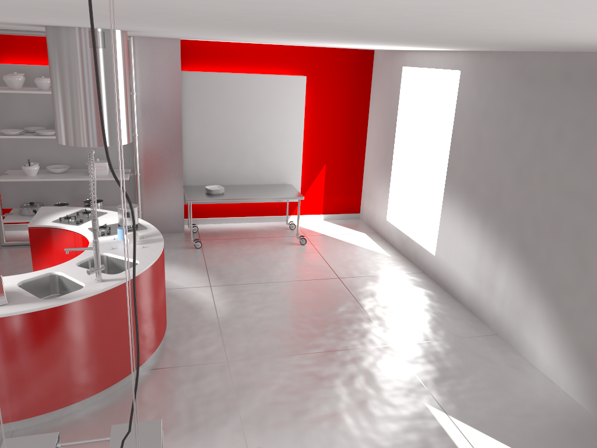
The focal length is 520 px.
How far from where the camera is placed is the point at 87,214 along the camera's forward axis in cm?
506

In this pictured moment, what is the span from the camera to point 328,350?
180 inches

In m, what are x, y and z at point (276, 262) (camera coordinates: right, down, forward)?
(-0.28, 0.48, 6.46)

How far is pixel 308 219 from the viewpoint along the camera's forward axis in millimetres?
8154

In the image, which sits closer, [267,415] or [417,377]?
[267,415]

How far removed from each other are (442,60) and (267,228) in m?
3.38

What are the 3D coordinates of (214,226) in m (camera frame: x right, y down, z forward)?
(-1.25, 0.03, 7.70)

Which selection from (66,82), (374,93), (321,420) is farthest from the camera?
(374,93)

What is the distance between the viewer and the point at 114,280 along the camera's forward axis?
3.70m

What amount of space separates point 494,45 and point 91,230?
3629mm

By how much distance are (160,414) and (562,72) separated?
401 centimetres

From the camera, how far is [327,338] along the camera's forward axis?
15.7ft

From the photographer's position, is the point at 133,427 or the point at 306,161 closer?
the point at 133,427

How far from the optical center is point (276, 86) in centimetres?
710

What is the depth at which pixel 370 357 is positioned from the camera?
4.51m

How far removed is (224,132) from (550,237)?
174 inches

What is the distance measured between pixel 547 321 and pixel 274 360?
2.32 metres

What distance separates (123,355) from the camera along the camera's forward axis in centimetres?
385

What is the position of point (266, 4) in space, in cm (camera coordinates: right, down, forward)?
(-9, -60, 140)

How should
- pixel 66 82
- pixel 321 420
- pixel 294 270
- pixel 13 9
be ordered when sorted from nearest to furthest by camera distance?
pixel 13 9
pixel 321 420
pixel 66 82
pixel 294 270

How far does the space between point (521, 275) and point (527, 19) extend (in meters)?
3.59

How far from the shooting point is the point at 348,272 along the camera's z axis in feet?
20.6
